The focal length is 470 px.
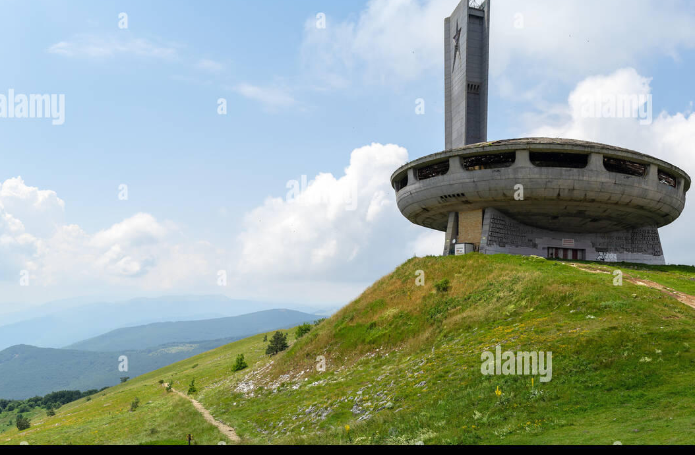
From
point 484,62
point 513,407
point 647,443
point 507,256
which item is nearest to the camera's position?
point 647,443

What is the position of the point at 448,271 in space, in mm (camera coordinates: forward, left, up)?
(37377, -7927, -3448)

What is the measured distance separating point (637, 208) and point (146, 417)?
152ft

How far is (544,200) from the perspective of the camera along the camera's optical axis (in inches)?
1644

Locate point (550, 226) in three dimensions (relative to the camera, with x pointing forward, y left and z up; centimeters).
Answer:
(4722, -1994, 11)

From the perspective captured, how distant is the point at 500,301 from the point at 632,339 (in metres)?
9.77

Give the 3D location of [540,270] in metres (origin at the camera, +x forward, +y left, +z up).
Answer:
(32.81, -13.14, -2.90)

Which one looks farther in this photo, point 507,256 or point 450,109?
point 450,109

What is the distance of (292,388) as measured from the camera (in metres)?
29.8

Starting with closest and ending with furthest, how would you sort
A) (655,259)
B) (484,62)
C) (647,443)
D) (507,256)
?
(647,443) < (507,256) < (655,259) < (484,62)

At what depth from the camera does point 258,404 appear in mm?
28947

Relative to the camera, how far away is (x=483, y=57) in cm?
6739

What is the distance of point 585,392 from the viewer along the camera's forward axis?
626 inches

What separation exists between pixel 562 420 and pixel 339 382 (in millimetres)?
14510

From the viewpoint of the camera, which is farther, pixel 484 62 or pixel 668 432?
pixel 484 62

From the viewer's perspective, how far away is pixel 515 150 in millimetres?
40994

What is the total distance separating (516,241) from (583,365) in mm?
29154

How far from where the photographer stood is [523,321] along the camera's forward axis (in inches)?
972

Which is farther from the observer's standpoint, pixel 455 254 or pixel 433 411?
pixel 455 254

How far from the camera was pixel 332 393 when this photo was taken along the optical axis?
24.5 metres

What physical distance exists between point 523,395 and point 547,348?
3.92 metres

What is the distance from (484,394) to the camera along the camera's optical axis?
1730 cm

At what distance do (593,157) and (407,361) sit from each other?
26834 millimetres
